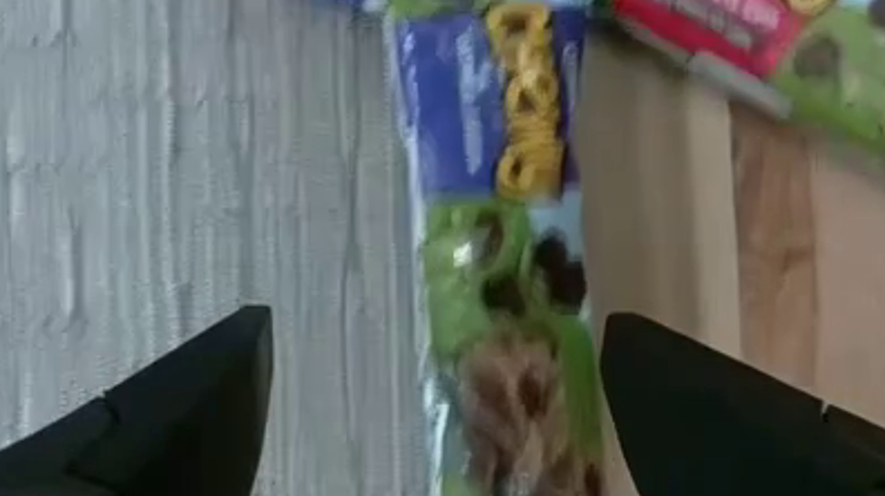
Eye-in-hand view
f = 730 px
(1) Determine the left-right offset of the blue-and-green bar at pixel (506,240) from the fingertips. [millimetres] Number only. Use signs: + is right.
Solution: 9
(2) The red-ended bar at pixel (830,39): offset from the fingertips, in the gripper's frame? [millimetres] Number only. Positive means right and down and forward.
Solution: [65, -43, 29]
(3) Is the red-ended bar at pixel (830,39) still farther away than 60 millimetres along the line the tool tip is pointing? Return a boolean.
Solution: false
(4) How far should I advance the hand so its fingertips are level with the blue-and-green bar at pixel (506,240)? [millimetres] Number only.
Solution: 13
